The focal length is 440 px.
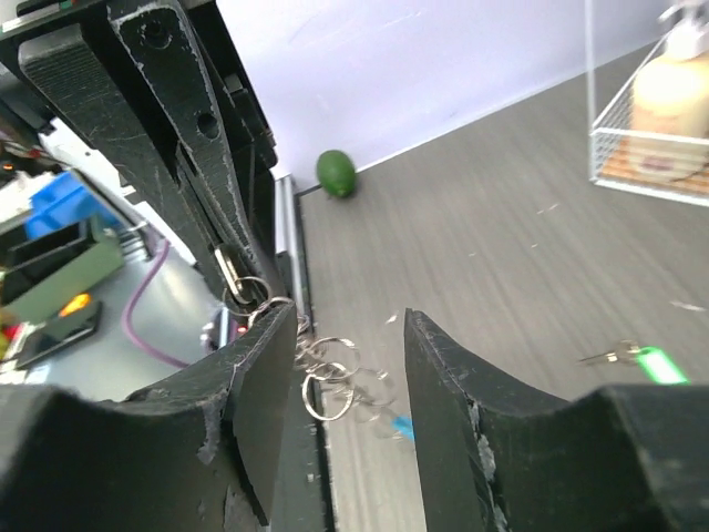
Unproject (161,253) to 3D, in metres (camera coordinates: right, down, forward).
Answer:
(-0.361, -0.023, 0.799)

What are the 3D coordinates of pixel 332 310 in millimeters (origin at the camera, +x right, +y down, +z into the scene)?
(-30, 58, 561)

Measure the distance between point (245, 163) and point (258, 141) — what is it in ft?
0.059

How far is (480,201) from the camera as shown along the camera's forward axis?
588 mm

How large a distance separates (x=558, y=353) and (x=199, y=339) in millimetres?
467

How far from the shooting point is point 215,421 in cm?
6.5

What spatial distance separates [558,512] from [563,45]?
2.761 ft

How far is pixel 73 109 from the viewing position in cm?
14.3

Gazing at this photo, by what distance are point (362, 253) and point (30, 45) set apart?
49.0 cm

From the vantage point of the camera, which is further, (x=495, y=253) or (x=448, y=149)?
(x=448, y=149)

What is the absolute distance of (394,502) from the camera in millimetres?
386

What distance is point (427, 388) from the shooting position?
99 millimetres

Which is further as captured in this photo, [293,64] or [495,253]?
[293,64]

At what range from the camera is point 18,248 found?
2.622 feet

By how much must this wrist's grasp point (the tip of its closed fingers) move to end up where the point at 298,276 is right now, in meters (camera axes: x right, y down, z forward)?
(-0.080, -0.002, 0.474)

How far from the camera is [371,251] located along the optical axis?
23.83 inches

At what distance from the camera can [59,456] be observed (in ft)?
0.119

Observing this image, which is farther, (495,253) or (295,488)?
(495,253)

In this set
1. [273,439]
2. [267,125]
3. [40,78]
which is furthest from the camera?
[267,125]

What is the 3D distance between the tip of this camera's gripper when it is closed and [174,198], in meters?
0.080

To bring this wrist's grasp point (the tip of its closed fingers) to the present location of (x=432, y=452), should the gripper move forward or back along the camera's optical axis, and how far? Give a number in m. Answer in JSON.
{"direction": "back", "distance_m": 0.056}

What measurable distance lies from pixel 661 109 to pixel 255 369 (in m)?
0.495

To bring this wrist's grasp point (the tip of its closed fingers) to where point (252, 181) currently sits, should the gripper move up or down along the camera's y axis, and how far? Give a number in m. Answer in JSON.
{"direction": "up", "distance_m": 0.055}

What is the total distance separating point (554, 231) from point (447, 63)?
36.3cm

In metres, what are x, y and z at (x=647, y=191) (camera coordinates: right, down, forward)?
(0.333, -0.085, 0.491)

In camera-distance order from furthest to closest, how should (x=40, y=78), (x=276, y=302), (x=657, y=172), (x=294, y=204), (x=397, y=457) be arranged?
1. (x=294, y=204)
2. (x=657, y=172)
3. (x=397, y=457)
4. (x=276, y=302)
5. (x=40, y=78)

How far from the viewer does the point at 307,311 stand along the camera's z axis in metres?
0.576
